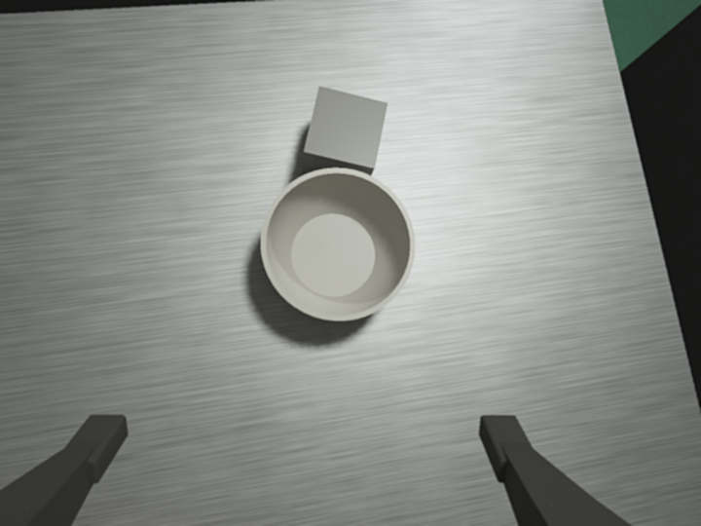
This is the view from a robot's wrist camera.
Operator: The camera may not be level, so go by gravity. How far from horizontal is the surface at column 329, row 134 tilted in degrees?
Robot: ~0 degrees.
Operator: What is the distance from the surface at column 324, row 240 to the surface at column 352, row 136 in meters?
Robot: ~0.095 m.
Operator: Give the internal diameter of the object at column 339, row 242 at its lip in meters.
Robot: ~0.116 m.
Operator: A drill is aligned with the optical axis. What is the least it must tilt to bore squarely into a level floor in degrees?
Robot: ~12 degrees.
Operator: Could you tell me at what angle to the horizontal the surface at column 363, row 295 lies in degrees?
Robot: ~52 degrees.
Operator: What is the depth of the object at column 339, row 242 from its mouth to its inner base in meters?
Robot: ~0.053 m.
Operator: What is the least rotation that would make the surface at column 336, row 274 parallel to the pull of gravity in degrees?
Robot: ~90 degrees.
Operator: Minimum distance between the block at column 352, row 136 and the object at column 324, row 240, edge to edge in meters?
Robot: ~0.006 m.
